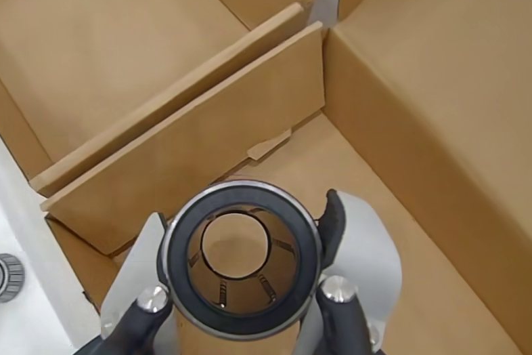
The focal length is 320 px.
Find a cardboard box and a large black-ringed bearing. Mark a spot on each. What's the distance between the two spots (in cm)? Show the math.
Cardboard box: pixel (493, 81), depth: about 15.7 cm
Large black-ringed bearing: pixel (252, 198), depth: about 10.6 cm
Gap across the image: about 14.2 cm
Depth gap = 15.7 - 10.6 = 5.1 cm
Total distance = sqrt(gap across the image^2 + depth gap^2) = sqrt(14.2^2 + 5.1^2) = 15.1 cm
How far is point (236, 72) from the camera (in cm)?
20.4
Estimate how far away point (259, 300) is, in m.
0.11
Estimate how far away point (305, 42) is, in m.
0.20
